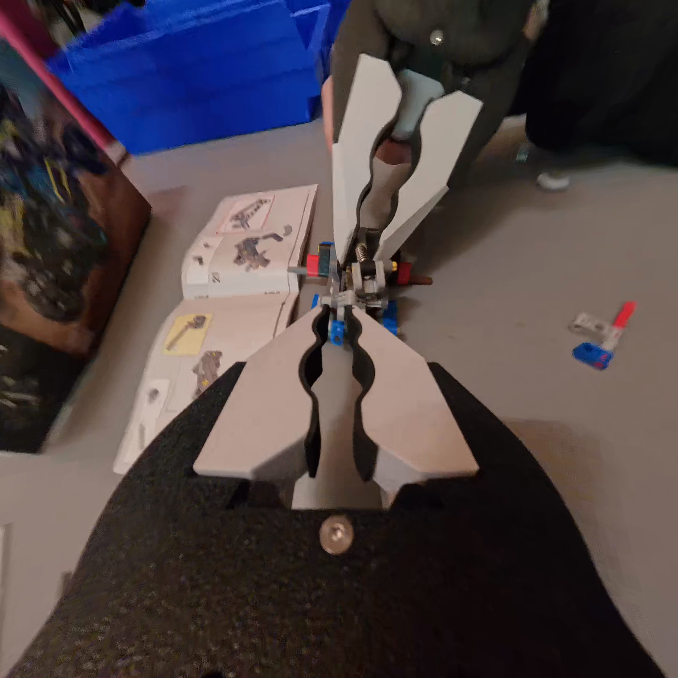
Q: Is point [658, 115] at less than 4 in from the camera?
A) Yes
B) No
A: B
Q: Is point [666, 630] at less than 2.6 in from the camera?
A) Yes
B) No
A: B
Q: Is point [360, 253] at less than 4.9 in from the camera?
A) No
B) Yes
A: A
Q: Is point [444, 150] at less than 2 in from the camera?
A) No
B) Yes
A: A
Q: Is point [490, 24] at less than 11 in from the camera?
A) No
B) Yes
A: B
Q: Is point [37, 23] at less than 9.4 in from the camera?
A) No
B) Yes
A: A
